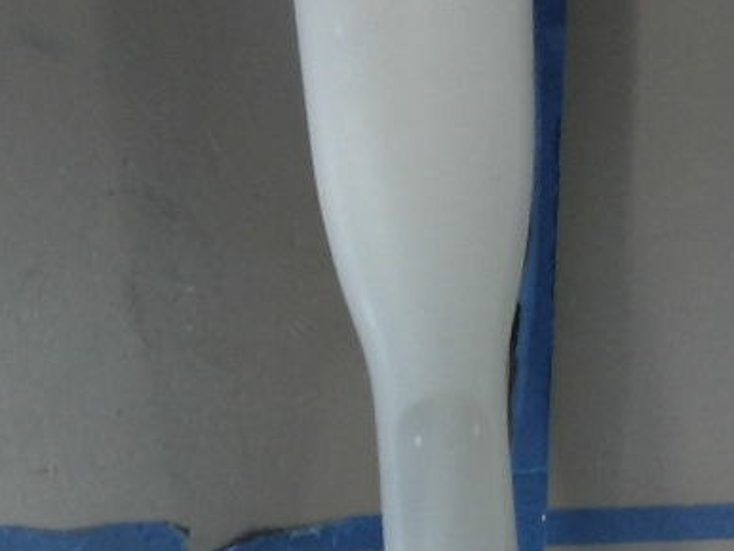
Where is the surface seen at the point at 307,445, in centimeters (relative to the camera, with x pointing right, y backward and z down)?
(-1.4, -21.0, 4.1)

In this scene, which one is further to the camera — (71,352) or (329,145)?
(71,352)

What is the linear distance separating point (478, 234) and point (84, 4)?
10.3 cm

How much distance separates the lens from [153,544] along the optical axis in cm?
21.4

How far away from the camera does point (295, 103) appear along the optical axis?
0.641 ft

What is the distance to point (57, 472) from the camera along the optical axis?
210mm

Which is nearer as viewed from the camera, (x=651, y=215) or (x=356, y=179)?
(x=356, y=179)

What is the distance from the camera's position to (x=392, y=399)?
14.8 centimetres

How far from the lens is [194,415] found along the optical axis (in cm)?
20.8

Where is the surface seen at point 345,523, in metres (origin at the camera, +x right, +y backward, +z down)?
(-0.005, -0.213, 0.061)

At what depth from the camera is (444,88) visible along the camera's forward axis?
14.2 centimetres

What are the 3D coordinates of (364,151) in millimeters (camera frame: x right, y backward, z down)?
(0, -145, -20)

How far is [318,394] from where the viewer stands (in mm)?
207

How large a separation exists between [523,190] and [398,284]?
26 millimetres

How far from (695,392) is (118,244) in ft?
0.458

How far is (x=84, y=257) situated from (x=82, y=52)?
4.4 cm

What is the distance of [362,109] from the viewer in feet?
0.472

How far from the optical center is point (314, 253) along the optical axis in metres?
0.201

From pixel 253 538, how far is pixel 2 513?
0.195 ft

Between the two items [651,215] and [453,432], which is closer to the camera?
[453,432]

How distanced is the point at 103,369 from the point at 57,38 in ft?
0.239
